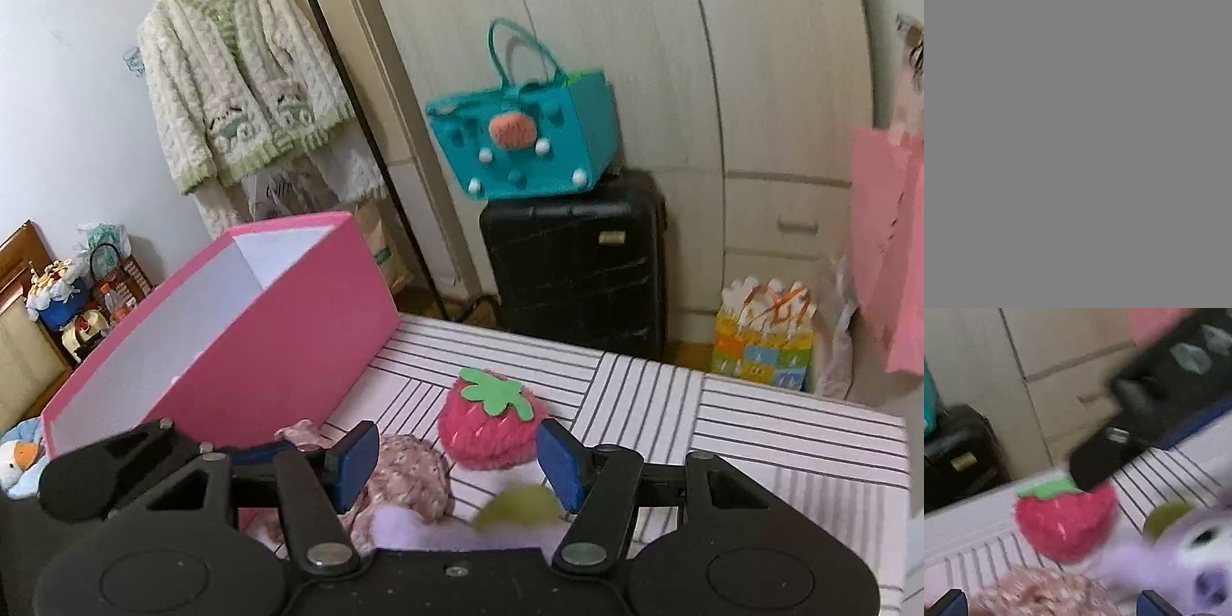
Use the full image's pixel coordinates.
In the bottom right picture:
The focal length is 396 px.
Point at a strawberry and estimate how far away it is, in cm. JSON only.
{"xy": [1065, 520], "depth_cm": 22.4}
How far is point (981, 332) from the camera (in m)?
0.876
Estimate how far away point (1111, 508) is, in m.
0.243
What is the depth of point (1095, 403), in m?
1.066
